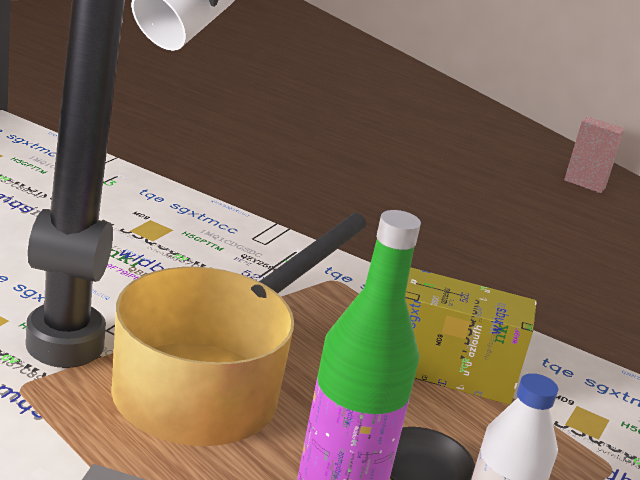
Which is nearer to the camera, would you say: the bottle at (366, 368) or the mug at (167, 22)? The bottle is closest.
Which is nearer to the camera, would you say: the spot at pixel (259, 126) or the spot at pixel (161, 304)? The spot at pixel (161, 304) is closest.
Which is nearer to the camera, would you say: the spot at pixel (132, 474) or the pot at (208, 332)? The spot at pixel (132, 474) is closest.
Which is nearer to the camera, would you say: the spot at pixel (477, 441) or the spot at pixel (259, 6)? The spot at pixel (477, 441) is closest.
